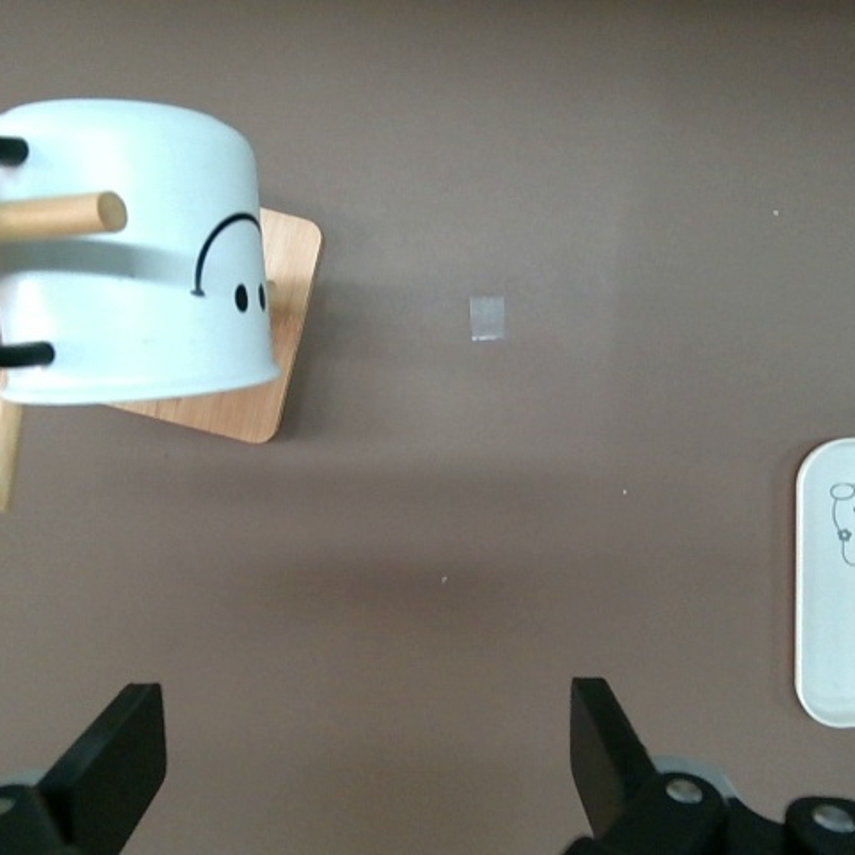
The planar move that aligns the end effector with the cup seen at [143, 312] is 2.8 inches to the left and 3.7 inches up.
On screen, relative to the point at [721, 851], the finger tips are higher.
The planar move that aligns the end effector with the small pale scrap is 2.4 inches to the right and 4.8 inches up.
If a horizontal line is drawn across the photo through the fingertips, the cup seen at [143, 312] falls above it.
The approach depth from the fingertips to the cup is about 2.0 inches.
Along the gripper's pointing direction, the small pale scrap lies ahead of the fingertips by 13.4 inches.
